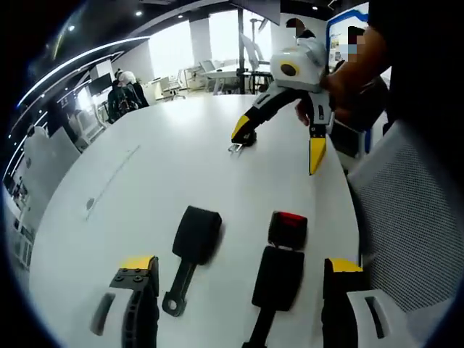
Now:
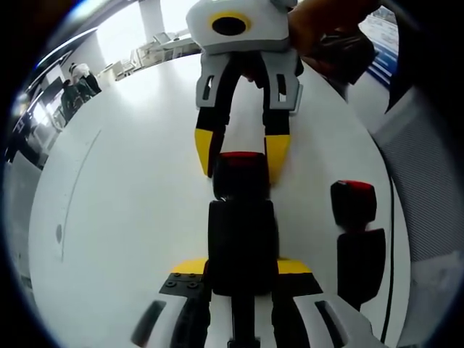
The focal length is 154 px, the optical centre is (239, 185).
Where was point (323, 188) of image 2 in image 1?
[270, 212]
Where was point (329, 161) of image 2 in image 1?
[285, 195]
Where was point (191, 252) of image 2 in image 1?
[171, 229]
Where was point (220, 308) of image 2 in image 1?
[173, 266]
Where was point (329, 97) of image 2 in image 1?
hidden
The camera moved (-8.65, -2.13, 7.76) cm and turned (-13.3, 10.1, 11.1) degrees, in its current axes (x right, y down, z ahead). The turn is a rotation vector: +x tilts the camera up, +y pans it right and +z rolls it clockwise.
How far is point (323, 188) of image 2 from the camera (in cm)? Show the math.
In image 1: (270, 212)
Lens distortion: too large to triangulate
Depth by eye ~ 15.4 cm
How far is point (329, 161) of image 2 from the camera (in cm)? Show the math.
In image 1: (285, 195)
Lens distortion: too large to triangulate
Depth by eye ~ 17.1 cm
